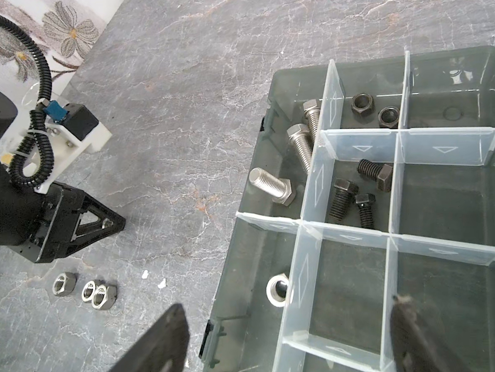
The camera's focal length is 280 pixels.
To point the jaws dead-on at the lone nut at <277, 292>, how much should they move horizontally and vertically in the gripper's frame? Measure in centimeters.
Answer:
0.6 cm to the left; 11.7 cm down
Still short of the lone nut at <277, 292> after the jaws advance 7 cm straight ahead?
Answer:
yes
